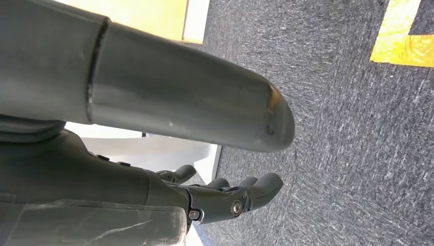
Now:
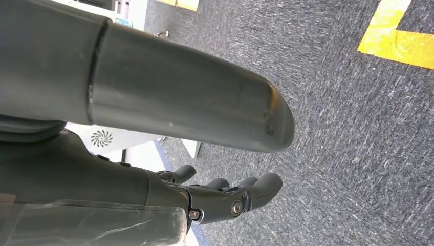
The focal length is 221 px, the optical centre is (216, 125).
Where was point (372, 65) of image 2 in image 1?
[389, 73]
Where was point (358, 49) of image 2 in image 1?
[371, 59]
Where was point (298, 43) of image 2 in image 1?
[306, 61]
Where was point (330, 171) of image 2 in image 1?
[361, 191]
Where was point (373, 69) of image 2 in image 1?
[391, 77]
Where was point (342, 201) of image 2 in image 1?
[381, 224]
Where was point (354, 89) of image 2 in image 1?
[373, 99]
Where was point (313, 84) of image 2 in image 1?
[328, 100]
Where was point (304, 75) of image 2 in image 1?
[316, 91]
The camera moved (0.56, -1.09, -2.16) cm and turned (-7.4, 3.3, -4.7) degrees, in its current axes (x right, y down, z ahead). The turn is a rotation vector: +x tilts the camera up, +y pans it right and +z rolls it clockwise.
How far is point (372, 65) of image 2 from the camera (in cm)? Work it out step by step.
Same point in image 1: (389, 73)
Lens distortion: small
Corrected for the turn = (389, 73) rotated by (7.4, -3.3, 4.7) degrees = (380, 59)
Disparity in x = 380 - 372 = 8 px, too small to triangulate
Depth ≈ 61.3 cm
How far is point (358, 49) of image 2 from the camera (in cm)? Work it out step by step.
Same point in image 1: (371, 59)
Lens distortion: small
Corrected for the turn = (371, 59) rotated by (7.4, -3.3, 4.7) degrees = (365, 43)
Disparity in x = 365 - 358 = 7 px, too small to triangulate
Depth ≈ 64.5 cm
